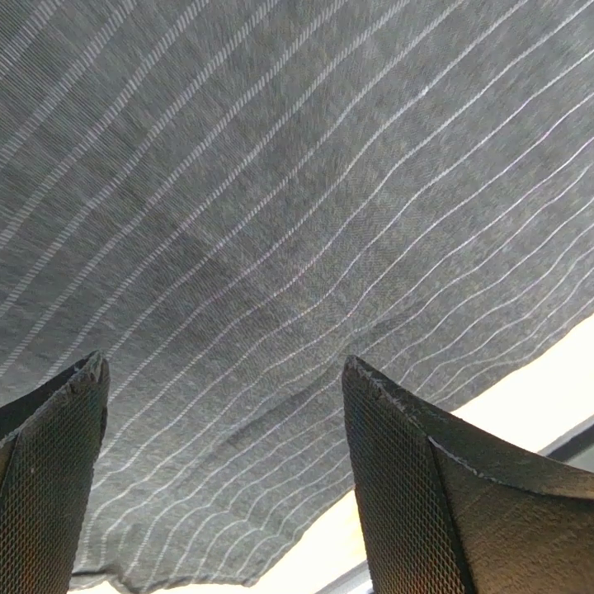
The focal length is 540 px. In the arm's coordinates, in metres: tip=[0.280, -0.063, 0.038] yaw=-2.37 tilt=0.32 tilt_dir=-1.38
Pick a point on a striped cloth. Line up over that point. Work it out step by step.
Striped cloth: at (232, 190)
Going straight down, the gripper lands at: (207, 305)
Error right in the picture ≈ 0.008 m
Error up in the picture ≈ 0.040 m
Picture right, in the arm's axes = (cos(yaw), sin(yaw)) = (cos(-2.37), sin(-2.37)) = (-0.717, -0.697)
Picture up, in the arm's axes = (-sin(yaw), cos(yaw)) = (0.697, -0.717)
Move = error right × picture right + error up × picture up = 0.008 × (-0.717, -0.697) + 0.040 × (0.697, -0.717) = (0.022, -0.034) m
Goal = tip + move = (0.280, -0.063) + (0.022, -0.034) = (0.302, -0.097) m
Length of the move = √(0.022² + (-0.034)²) = 0.040 m
Lined up already (within 0.02 m)? 0.040 ≥ 0.02, so no
